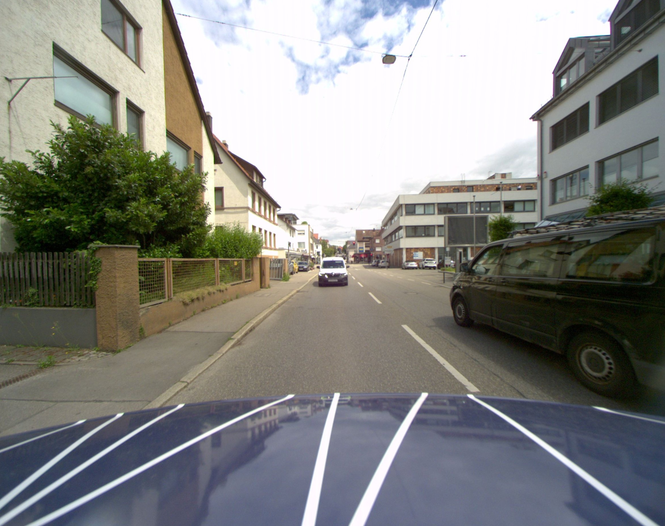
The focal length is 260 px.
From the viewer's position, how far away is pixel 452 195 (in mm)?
41528

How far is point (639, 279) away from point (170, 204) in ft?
26.6

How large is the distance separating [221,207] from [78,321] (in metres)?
17.4

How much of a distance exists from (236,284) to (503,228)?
47.7 ft

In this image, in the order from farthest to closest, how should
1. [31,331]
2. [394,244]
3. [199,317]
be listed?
[394,244] → [199,317] → [31,331]

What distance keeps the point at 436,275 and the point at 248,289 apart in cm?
1805

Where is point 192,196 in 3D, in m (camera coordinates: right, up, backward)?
(-3.45, 1.65, -6.50)

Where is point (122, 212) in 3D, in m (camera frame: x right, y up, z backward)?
(-4.00, 0.96, -5.03)

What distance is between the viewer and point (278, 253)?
3016 cm

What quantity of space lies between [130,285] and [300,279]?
15971 millimetres

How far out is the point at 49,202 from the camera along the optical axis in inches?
197

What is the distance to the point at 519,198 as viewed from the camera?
40515mm

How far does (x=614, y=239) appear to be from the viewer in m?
2.91

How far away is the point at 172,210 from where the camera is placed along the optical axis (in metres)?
6.22

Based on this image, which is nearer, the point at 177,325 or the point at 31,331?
the point at 31,331

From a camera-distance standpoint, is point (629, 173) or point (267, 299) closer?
point (267, 299)

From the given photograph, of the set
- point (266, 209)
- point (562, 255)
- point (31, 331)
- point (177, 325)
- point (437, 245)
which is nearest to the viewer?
point (562, 255)

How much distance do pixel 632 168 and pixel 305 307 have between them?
15.3m

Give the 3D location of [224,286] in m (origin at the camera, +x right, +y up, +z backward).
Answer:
(-3.66, -0.78, -8.88)

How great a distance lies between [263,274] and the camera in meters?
13.7

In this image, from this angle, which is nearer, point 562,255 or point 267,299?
point 562,255

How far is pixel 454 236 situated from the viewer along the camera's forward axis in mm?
22893

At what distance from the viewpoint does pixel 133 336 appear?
4708 mm
